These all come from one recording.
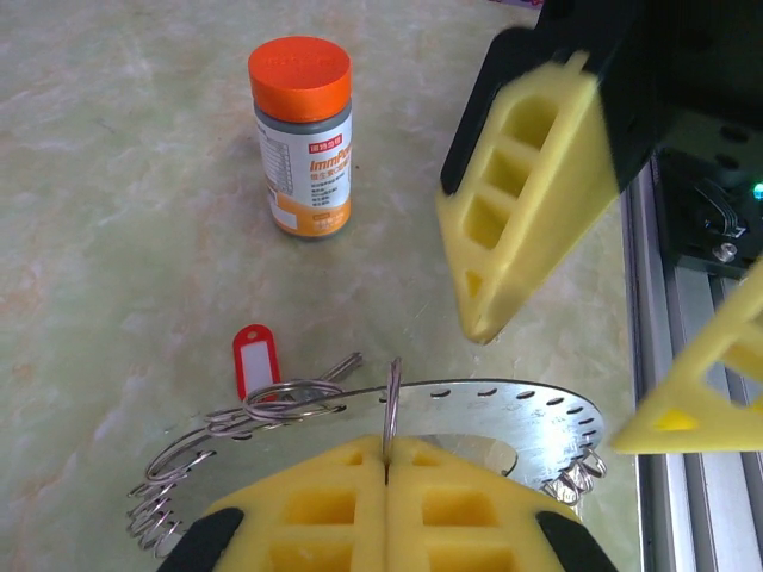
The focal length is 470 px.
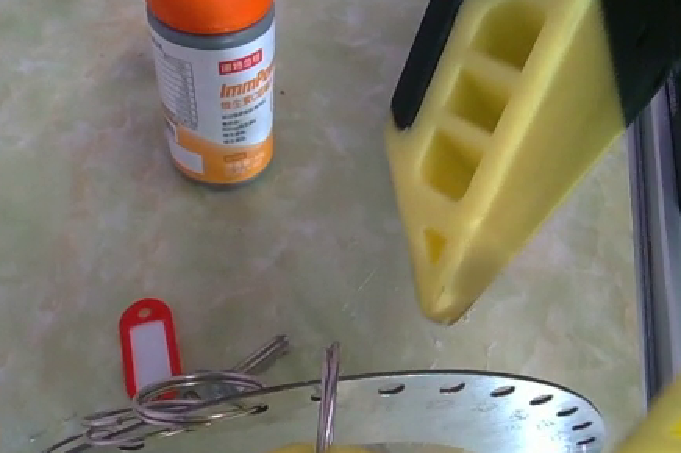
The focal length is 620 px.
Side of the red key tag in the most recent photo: left.
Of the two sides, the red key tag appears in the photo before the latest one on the left.
